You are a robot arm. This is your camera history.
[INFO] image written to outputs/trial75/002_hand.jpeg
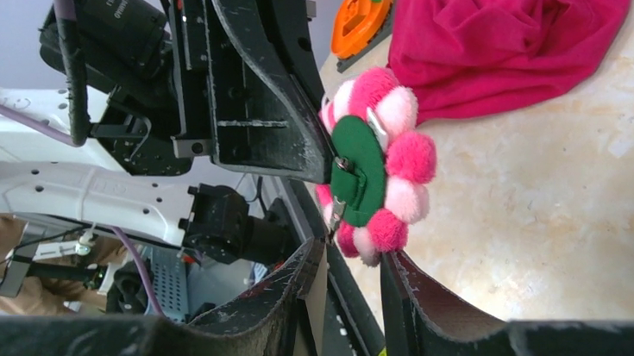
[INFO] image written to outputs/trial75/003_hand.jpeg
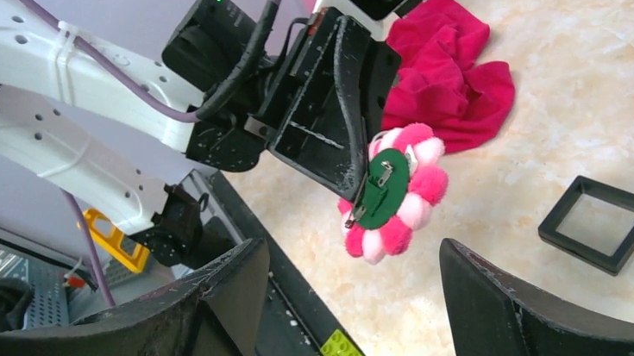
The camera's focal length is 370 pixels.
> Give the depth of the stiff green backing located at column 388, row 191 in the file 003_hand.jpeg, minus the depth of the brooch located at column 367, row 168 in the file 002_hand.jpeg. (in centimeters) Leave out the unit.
5
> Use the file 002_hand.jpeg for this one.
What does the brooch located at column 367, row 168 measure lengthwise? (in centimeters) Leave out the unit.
7
